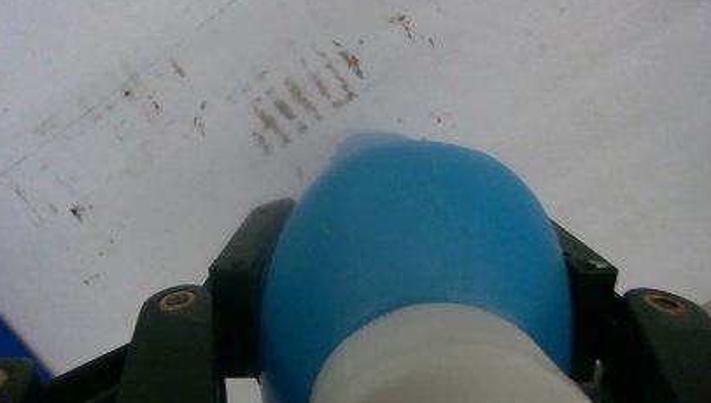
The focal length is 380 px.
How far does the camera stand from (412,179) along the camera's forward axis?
0.08 metres

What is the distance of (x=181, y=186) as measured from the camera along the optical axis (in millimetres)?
218

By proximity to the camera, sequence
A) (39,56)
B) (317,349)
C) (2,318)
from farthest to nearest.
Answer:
(2,318)
(39,56)
(317,349)

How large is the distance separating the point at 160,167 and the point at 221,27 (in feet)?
0.28

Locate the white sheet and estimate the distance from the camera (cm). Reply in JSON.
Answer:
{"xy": [550, 97], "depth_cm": 21.2}

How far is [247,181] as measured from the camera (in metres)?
0.22

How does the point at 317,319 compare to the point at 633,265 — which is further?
the point at 633,265

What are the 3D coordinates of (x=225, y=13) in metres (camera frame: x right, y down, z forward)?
(-0.070, -0.100, 0.202)

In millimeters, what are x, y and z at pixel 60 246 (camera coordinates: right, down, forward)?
(-175, 27, 223)

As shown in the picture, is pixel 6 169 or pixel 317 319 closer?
pixel 317 319

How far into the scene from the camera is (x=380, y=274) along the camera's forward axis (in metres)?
0.07

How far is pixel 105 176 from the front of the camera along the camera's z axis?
0.22 m

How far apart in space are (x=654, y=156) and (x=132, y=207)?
0.30 meters

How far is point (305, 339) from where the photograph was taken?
68 millimetres

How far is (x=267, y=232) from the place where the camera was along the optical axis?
91 millimetres

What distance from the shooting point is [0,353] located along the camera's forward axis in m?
0.22

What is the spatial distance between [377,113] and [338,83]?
2.7 cm

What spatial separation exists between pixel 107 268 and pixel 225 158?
9.9 centimetres
